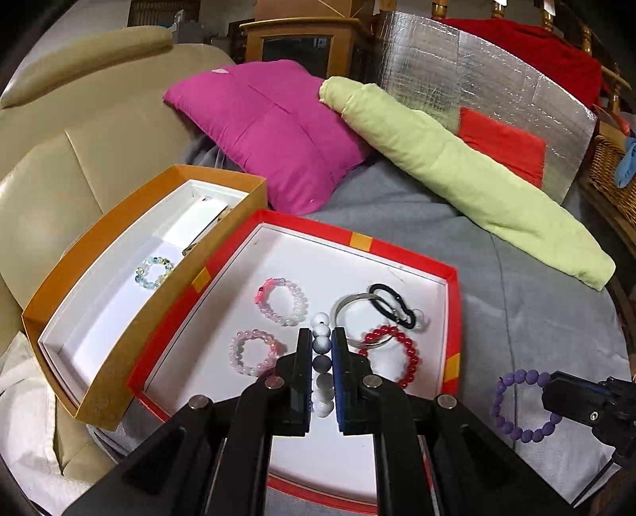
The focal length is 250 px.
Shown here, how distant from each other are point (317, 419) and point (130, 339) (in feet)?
0.560

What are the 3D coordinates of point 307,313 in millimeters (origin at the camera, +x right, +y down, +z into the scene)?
(-10, 40, 237)

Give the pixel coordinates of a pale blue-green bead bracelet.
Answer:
(154,272)

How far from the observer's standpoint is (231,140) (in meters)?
0.325

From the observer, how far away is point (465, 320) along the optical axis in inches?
9.87

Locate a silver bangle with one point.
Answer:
(350, 308)

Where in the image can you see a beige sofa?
(51,167)

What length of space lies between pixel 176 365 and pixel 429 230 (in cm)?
39.3

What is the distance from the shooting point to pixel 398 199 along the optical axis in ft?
1.364

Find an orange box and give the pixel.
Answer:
(131, 222)

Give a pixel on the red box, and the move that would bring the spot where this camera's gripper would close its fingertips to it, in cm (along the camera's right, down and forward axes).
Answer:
(305, 224), offset (-1.5, -9.5, 16.6)

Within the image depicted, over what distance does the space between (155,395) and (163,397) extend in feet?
0.034

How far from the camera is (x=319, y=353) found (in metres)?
0.120

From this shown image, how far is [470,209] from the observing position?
1.287 feet

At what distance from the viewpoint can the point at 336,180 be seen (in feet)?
1.340

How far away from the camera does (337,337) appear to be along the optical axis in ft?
0.357

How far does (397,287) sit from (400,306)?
0.026 m

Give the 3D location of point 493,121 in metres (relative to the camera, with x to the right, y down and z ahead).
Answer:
(0.683, -0.587, 0.622)

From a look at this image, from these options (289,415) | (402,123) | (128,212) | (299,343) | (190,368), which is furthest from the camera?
(402,123)

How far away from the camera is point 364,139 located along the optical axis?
39.7cm

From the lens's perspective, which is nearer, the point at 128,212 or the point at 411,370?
the point at 411,370

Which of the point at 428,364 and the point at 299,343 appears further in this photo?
the point at 428,364

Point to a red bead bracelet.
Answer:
[402,353]
